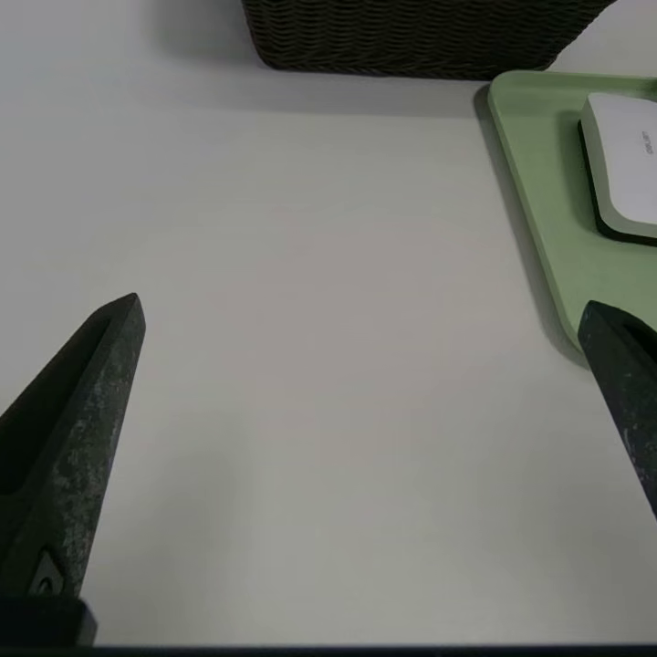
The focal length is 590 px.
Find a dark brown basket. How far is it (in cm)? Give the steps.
Pixel: (466, 39)
Endpoints: (253, 39), (573, 39)
Size in the image = 573 - 253 = 320 px
Real size: about 23.5 cm
Depth = focal length * real size / size in the image = 590 * 23.5 / 320 = 43.3 cm
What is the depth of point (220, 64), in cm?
43.9
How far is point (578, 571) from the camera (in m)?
0.260
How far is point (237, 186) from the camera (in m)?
0.372
